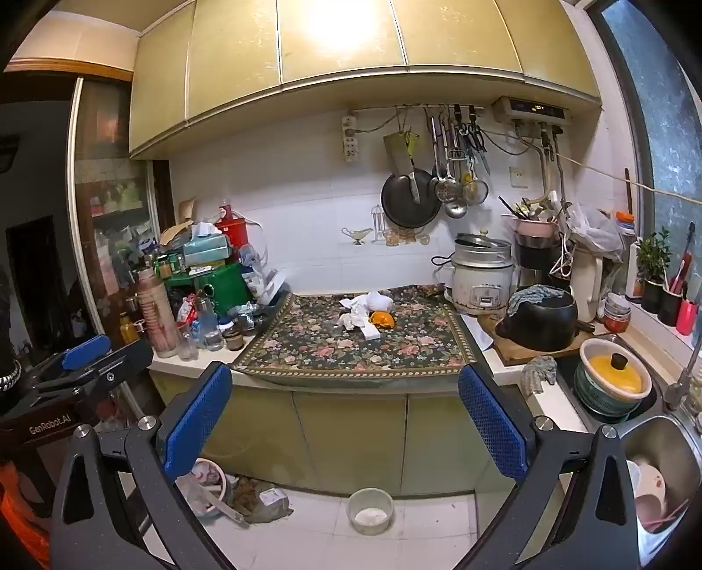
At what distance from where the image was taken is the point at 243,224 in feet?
3.704

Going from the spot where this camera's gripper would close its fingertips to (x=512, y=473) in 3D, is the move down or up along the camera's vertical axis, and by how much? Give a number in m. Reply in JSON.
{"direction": "down", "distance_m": 0.024}

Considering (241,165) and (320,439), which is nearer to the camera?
(320,439)

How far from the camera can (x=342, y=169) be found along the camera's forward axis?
1.008 m

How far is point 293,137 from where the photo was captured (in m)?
0.985

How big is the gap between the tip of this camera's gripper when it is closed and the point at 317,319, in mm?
913

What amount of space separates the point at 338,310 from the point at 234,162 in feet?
2.672

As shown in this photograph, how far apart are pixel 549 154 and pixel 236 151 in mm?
1361

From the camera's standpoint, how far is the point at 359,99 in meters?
0.802

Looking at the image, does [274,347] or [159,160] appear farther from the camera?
[159,160]

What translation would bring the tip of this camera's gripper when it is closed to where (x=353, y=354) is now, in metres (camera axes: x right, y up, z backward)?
(0.031, -0.152, -0.646)

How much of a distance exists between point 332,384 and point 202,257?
28.13 inches

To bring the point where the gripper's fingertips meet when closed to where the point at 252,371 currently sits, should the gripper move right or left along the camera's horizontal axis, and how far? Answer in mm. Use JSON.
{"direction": "left", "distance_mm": 263}

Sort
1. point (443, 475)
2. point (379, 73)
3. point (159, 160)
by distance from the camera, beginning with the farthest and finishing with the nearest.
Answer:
point (159, 160)
point (443, 475)
point (379, 73)

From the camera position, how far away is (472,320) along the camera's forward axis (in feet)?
2.869

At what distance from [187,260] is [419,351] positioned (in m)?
0.919

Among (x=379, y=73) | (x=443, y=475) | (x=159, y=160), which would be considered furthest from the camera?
(x=159, y=160)

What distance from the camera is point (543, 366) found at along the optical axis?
0.530m

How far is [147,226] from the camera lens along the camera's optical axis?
1057mm

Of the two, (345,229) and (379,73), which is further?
(345,229)

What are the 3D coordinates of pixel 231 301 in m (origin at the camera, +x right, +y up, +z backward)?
(-0.439, -0.045, -1.006)

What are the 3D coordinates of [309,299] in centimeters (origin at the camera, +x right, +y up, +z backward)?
(-15.0, -4.3, -119.7)

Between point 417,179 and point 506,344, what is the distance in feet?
2.096

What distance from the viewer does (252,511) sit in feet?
2.677

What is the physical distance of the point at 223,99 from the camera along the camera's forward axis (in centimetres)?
69.5

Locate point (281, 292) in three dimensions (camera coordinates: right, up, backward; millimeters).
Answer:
(-265, -13, -1154)

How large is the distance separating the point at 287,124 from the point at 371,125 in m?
0.354
